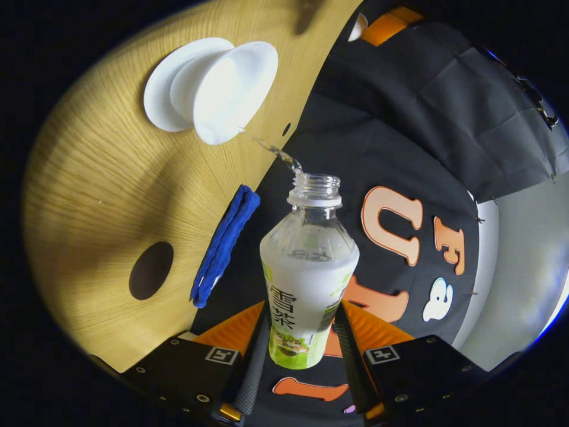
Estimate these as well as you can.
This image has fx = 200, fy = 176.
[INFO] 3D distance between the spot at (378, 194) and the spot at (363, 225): 6 inches
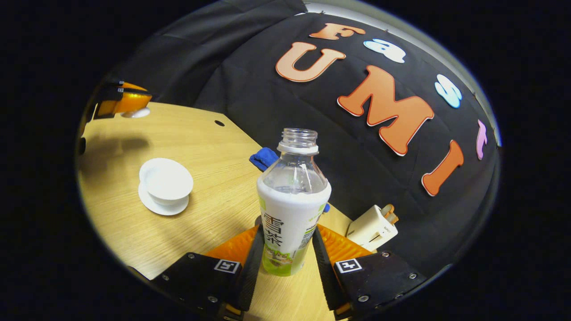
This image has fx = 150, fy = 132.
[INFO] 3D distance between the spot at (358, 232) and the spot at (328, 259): 15 inches
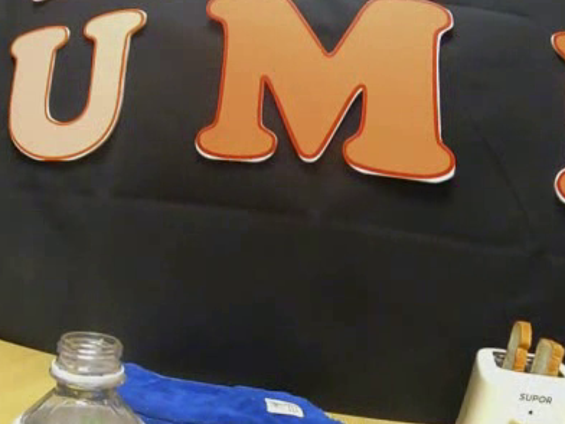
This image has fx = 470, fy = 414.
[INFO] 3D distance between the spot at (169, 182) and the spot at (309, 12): 14 inches
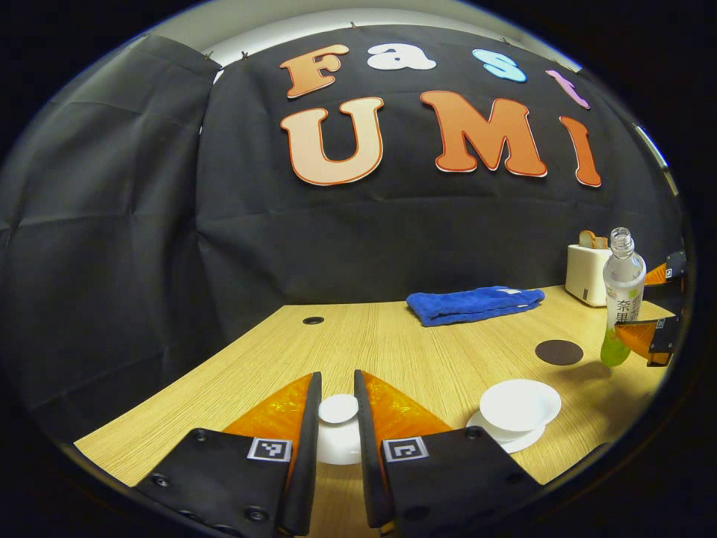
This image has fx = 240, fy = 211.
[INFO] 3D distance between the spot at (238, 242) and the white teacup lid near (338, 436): 28 inches
